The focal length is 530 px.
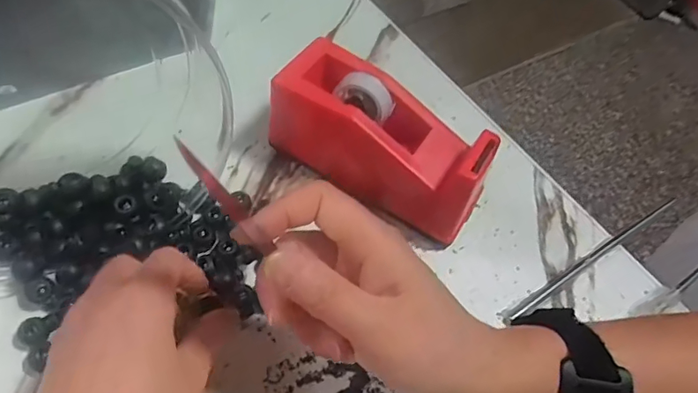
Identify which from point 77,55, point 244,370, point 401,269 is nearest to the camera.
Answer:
point 401,269

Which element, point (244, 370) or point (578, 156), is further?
point (578, 156)

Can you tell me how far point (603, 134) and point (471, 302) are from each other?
120.4cm

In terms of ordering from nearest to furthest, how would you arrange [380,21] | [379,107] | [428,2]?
[379,107] < [380,21] < [428,2]

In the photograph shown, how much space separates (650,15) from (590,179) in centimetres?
52.8

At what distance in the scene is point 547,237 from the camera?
0.37 meters

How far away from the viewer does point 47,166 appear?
0.35 m

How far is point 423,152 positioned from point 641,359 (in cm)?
16.5

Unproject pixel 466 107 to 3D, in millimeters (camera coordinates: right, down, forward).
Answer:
(96, -73, 429)

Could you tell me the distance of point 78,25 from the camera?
0.38 m

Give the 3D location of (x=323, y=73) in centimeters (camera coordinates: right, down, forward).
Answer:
(-1.8, -8.3, 35.4)

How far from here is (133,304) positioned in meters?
0.23

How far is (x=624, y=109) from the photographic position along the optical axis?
4.538 ft

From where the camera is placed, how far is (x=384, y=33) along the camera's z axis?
473 mm

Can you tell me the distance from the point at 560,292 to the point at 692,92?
1449mm

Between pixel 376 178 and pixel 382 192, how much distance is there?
0.01 metres

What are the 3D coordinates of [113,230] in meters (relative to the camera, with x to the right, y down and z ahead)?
(-0.139, 0.020, 0.310)

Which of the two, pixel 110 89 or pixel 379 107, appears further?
pixel 110 89

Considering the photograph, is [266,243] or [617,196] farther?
[617,196]

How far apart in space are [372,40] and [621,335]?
30.9cm

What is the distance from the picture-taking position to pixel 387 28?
18.79 inches

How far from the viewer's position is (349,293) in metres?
0.21

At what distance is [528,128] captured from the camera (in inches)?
53.52
